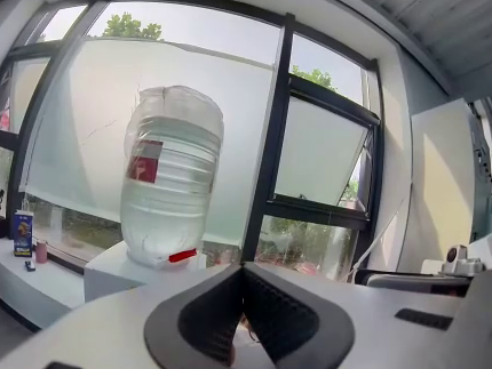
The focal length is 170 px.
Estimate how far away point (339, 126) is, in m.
1.177
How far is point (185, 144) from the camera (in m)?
0.393
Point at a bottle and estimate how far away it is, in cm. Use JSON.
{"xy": [169, 176], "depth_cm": 37.7}
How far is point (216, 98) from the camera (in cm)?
100.4
